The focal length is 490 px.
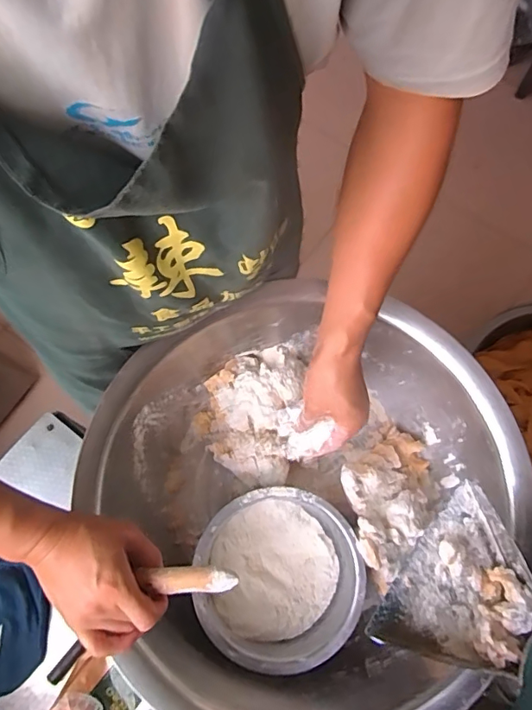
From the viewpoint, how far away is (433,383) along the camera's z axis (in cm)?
58.3

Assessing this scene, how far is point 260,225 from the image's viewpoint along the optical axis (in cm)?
33.4

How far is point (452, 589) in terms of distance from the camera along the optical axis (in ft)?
1.493

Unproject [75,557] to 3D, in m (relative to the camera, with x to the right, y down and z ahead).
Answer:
(-0.165, 0.175, 0.425)

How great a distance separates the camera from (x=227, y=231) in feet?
1.113

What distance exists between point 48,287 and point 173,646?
0.385 metres

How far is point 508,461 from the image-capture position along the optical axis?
524 mm

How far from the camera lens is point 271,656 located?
20.81 inches

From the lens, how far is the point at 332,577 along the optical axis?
1.947 ft

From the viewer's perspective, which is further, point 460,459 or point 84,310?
point 460,459

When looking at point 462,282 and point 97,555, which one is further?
point 462,282

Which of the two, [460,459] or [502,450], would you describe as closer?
[502,450]

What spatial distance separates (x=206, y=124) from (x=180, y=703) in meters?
0.480

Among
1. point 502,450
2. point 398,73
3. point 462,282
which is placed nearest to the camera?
point 398,73

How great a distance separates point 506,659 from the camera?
42.2 cm

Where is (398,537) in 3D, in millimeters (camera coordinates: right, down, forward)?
(149, 205, 552)

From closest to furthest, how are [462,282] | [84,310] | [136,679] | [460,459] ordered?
[84,310] → [136,679] → [460,459] → [462,282]

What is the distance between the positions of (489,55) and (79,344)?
0.404 metres

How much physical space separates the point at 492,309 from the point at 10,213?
1.450 meters

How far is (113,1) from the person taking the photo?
0.201m

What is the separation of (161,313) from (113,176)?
0.159 m

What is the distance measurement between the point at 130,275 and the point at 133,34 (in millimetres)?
157

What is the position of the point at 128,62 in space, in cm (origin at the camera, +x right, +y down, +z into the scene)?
(-6.3, -13.4, 22.6)
